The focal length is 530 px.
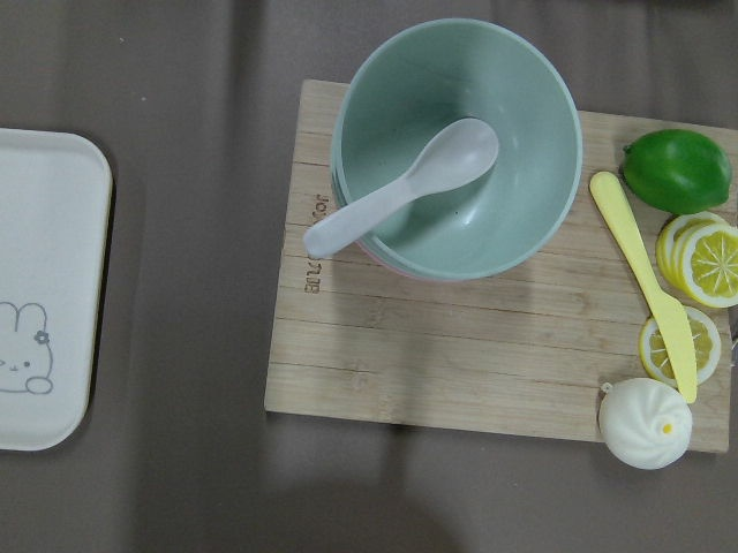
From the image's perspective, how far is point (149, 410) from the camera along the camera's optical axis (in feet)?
1.242

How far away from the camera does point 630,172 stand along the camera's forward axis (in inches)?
14.72

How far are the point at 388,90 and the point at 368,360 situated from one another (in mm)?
180

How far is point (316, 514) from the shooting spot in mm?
376

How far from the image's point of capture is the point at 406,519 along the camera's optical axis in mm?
378

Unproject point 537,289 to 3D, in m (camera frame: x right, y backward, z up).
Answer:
(0.120, -0.382, -0.011)

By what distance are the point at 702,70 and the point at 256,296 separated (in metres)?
0.388

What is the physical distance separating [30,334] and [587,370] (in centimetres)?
39.7

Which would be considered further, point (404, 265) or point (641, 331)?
point (641, 331)

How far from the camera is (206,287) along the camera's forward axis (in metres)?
0.388

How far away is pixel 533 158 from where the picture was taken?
312 mm

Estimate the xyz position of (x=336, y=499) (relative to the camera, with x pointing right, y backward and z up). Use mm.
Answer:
(-24, -378, -159)

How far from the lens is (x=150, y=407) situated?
1.242ft

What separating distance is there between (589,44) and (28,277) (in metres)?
0.456

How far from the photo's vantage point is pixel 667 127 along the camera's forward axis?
400 mm

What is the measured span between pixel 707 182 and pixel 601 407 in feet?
0.544

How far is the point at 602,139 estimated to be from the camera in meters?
0.395

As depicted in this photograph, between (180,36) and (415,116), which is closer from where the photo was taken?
(415,116)

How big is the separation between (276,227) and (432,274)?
0.516 feet

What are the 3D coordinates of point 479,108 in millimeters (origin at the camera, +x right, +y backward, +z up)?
(66, -322, 100)

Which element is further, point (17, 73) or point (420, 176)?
point (17, 73)

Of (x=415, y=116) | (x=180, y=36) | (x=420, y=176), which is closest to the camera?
(x=420, y=176)

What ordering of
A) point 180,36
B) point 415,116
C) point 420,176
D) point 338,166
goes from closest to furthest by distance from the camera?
point 338,166, point 420,176, point 415,116, point 180,36
